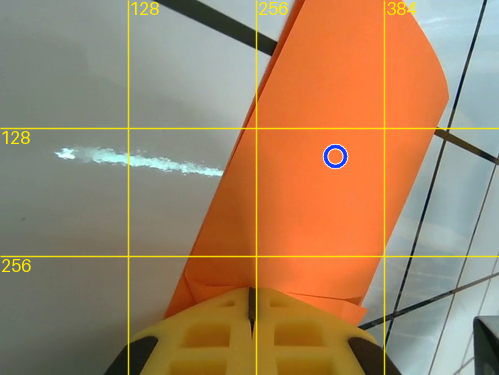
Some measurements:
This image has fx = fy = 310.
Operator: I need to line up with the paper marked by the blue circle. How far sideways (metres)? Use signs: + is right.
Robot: +0.028
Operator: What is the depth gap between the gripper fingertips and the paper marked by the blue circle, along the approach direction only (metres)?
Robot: 0.030
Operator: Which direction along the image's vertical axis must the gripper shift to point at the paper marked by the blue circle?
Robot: up
